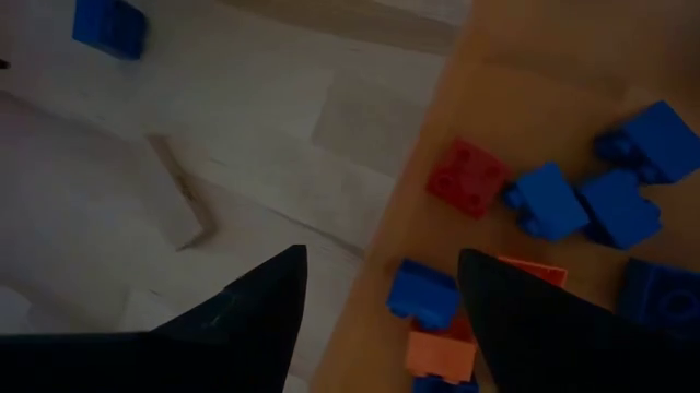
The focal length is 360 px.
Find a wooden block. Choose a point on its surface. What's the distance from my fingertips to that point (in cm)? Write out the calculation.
Where the fingertips would meet: at (387, 258), depth ≈ 10.9 cm
Wooden block: at (173, 203), depth ≈ 22.5 cm
Forward = object depth - fingertip depth = 22.5 - 10.9 = 11.6 cm
Right of the fingertips ≈ -12.5 cm
Down from the fingertips ≈ -1.5 cm
Total distance = sqrt(forward^2 + right^2 + down^2) = sqrt(11.6^2 + (-12.5)^2 + (-1.5)^2) = 17.1 cm
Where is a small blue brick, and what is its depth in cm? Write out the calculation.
Position in the image: (423, 295)
Opposite edges: (392, 284), (457, 309)
Span in pixels = sqrt((457 - 392)^2 + (309 - 284)^2) = 70 px
Physical span ≈ 3.3 cm
Depth = focal length * physical span / span in pixels = 360 * 3.3 / 70 = 17.0 cm
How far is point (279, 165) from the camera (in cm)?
22.3
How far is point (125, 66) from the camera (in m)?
0.246
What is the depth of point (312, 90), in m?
0.218
